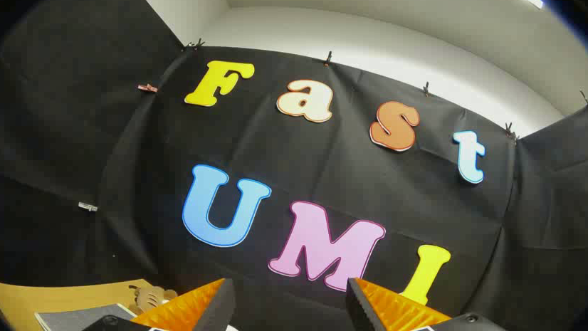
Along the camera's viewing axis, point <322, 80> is 102.9 centimeters out.
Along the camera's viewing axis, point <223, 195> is 85.8 centimeters out.
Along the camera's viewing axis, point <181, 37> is 124.8 centimeters out.
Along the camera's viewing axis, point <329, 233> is 77.9 centimeters out.
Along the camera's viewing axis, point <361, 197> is 81.7 centimeters out.
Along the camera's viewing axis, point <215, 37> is 133.9 centimeters out.
